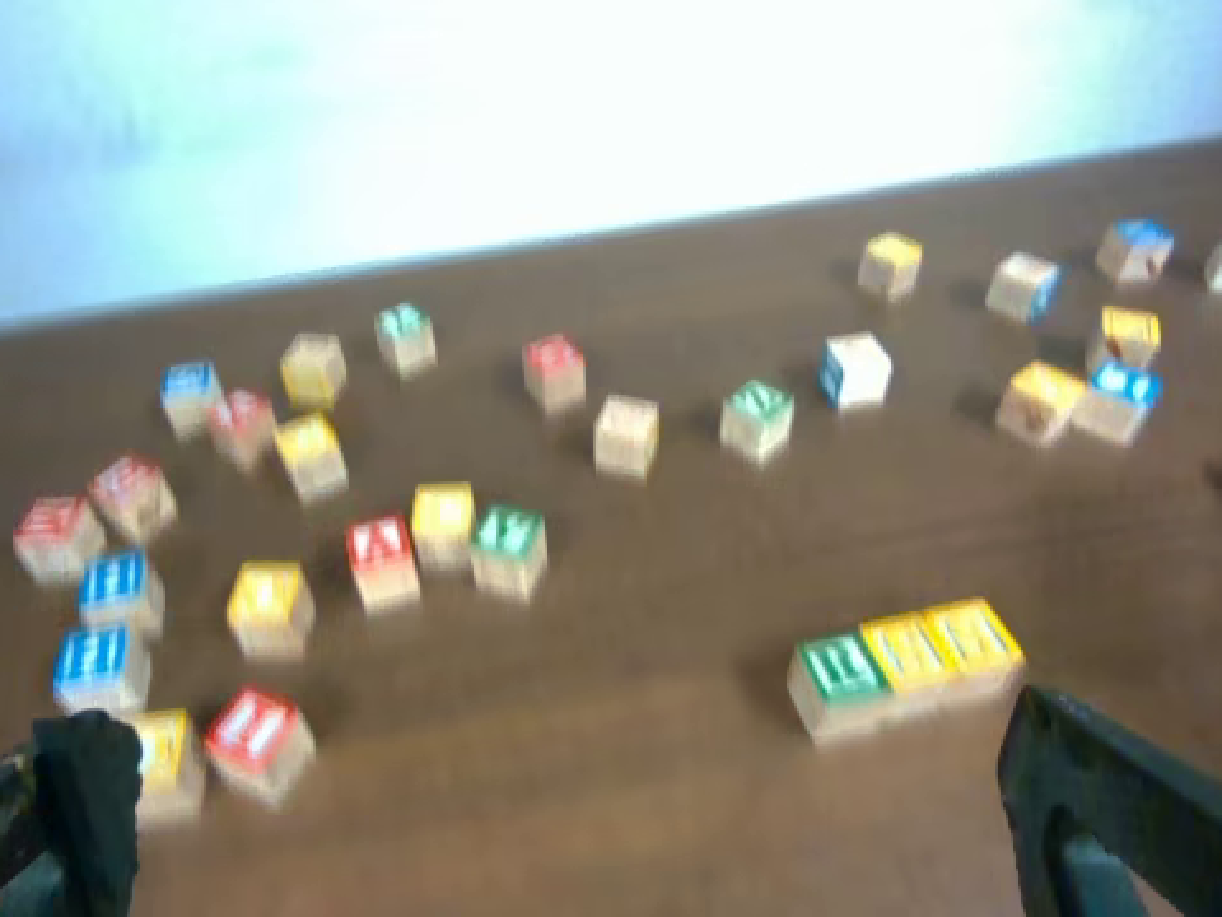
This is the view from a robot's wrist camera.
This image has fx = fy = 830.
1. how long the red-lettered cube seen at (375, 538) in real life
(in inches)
approx. 1.8 in
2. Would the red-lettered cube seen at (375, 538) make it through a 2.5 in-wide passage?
yes
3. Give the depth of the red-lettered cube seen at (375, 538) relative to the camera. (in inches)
approx. 16.5 in
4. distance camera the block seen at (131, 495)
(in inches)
approx. 17.9 in
